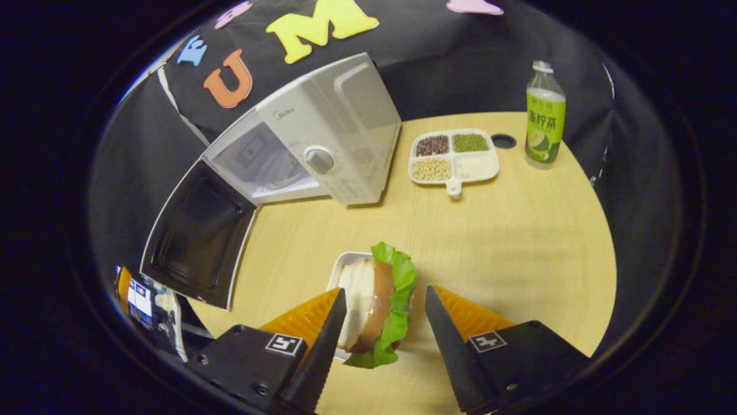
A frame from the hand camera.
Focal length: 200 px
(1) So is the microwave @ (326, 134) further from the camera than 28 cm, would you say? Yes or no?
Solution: no
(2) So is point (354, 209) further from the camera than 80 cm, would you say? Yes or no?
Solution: no
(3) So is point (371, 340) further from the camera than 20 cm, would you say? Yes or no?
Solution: no
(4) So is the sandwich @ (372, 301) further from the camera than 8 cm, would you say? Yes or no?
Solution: yes
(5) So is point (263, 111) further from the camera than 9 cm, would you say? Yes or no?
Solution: yes
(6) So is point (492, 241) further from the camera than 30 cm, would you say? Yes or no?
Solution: no
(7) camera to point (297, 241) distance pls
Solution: 37.0 cm
